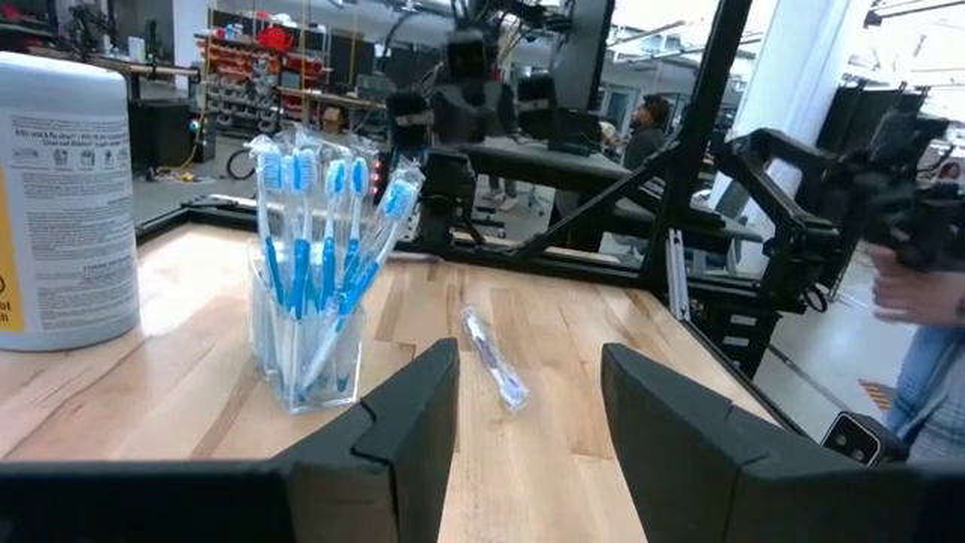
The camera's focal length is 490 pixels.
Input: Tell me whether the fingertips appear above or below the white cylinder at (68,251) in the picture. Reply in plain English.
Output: In the picture, the fingertips are below the white cylinder at (68,251).
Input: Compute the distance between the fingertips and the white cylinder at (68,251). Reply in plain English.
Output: Distance from the fingertips to the white cylinder at (68,251): 34.5 centimeters.
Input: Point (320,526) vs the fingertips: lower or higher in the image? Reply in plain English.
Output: In the image, point (320,526) appears lower than the fingertips.
